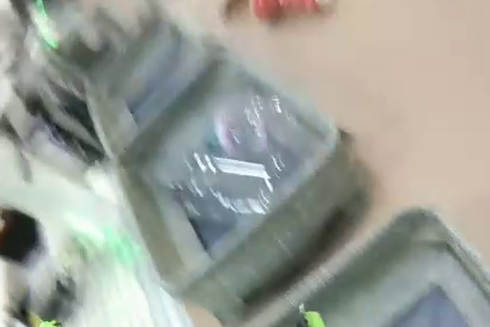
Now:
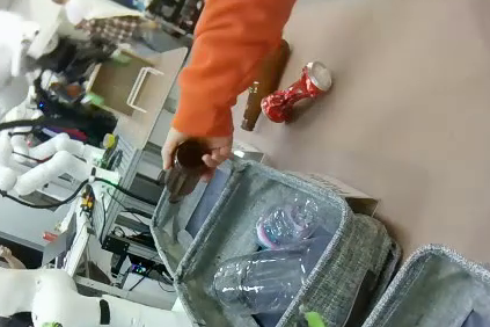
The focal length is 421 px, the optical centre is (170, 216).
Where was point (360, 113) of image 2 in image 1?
[357, 45]
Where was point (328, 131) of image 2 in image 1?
[316, 51]
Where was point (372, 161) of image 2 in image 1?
[359, 97]
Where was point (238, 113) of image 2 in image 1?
[214, 5]
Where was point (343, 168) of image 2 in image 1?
[324, 94]
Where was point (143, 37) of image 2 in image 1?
out of view
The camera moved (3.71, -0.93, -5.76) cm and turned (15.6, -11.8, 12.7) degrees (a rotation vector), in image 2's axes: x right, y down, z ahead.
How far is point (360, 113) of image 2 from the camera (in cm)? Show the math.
Match in image 1: (357, 45)
Lens distortion: too large to triangulate
Depth ≈ 52.8 cm
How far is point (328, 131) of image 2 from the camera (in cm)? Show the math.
Match in image 1: (316, 51)
Lens distortion: too large to triangulate
Depth ≈ 58.7 cm
